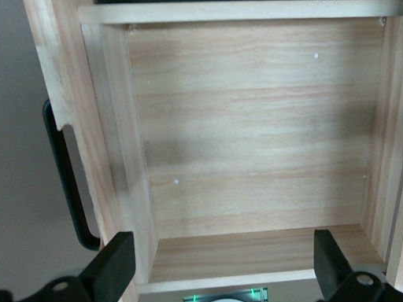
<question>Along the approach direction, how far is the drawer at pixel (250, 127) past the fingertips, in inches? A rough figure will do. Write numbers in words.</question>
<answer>Seven inches.</answer>
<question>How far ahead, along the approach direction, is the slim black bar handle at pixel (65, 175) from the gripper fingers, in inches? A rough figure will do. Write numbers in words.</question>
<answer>Five inches.</answer>
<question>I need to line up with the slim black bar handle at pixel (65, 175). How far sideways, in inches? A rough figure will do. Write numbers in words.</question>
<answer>Six inches left.</answer>
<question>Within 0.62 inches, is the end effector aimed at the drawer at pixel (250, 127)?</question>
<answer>Nope.</answer>
